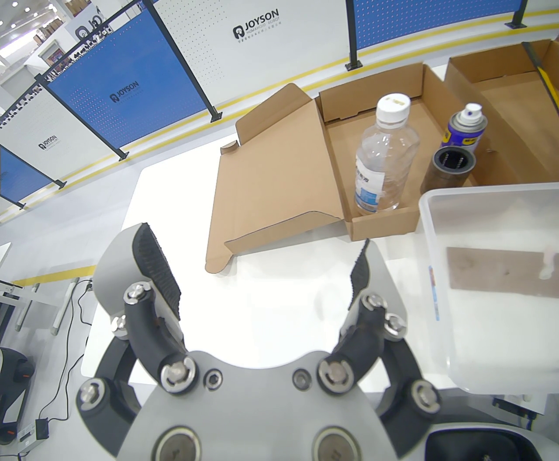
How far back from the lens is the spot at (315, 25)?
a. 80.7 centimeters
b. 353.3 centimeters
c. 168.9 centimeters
c
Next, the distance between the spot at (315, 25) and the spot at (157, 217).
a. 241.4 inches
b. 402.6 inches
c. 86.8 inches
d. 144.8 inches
c
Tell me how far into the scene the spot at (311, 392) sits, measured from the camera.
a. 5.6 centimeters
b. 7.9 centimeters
a
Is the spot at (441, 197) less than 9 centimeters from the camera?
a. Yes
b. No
b
